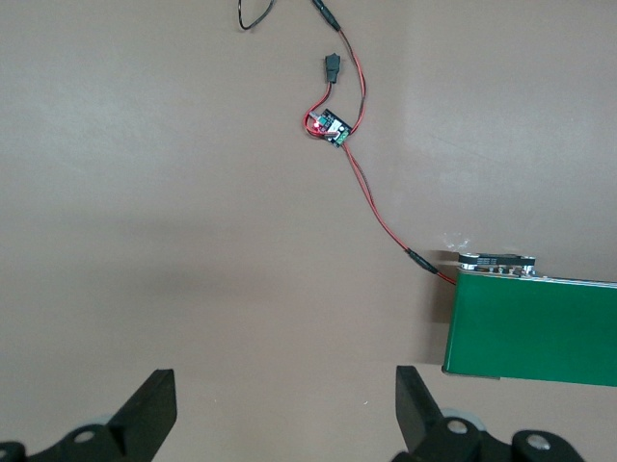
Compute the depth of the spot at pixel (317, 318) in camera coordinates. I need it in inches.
The camera is 23.7 inches from the spot at pixel (317, 318).
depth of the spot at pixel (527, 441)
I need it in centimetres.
9.7 centimetres or so.
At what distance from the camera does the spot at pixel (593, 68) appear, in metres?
Close to 0.539 metres.
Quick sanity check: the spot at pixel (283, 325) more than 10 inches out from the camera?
yes
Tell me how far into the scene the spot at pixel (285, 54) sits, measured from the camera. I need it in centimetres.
About 54.1 centimetres from the camera.
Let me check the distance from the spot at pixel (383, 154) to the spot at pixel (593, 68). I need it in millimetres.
Straight line: 326 millimetres.
